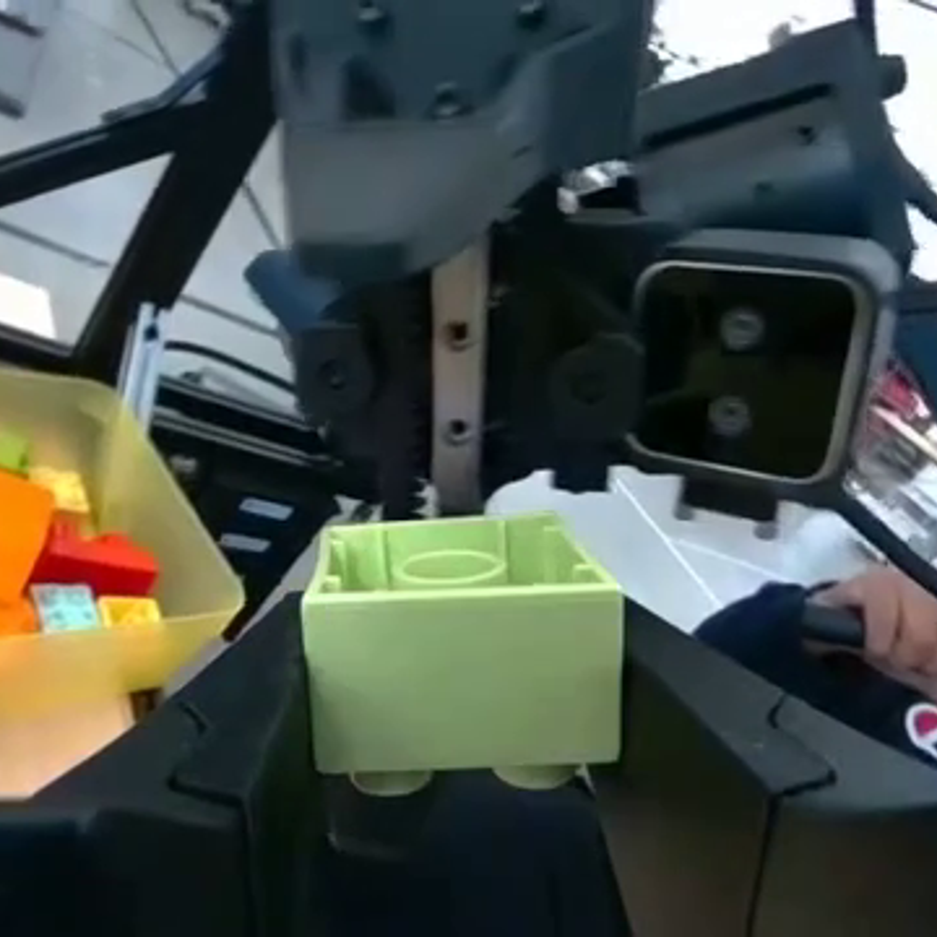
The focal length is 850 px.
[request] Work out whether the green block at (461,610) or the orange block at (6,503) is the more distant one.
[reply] The orange block, by depth.
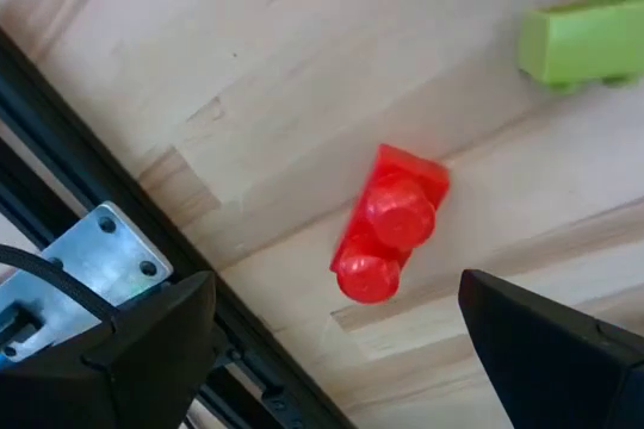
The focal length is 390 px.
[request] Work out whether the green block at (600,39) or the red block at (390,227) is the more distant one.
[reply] The red block, by depth.
